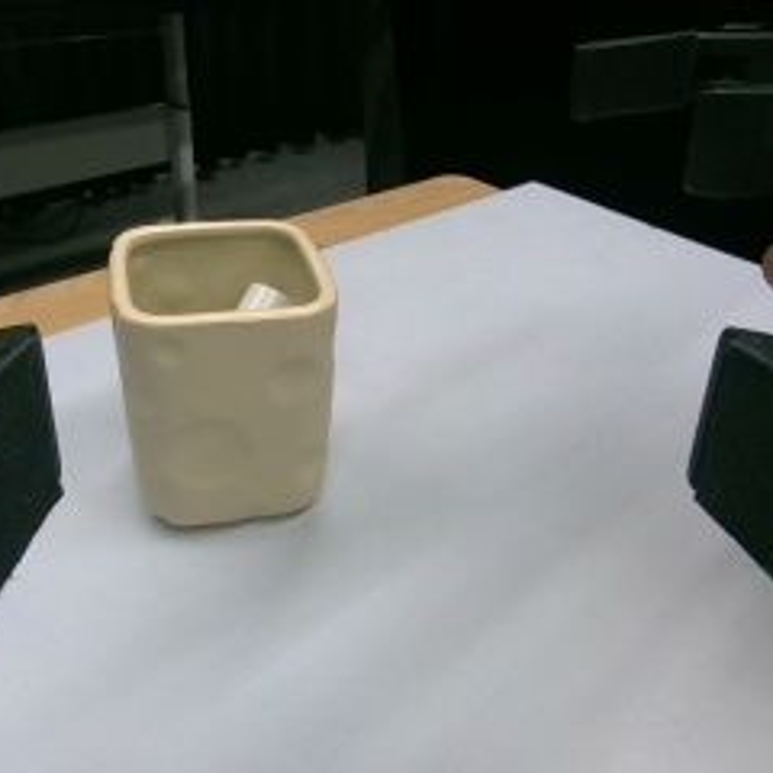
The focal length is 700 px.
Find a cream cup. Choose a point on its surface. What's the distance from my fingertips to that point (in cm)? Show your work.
Where the fingertips would meet: at (356, 357), depth ≈ 10.8 cm
Cream cup: at (223, 372), depth ≈ 25.4 cm
Ahead = object depth − fingertip depth = 25.4 − 10.8 = 14.6 cm
Right of the fingertips ≈ -4.2 cm
Down from the fingertips ≈ -0.1 cm
Straight-line distance = √(ahead² + right² + down²) = √(14.6² + (-4.2)² + (-0.1)²) = 15.2 cm
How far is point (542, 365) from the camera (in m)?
0.420
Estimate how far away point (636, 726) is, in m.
0.239
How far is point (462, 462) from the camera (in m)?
0.349
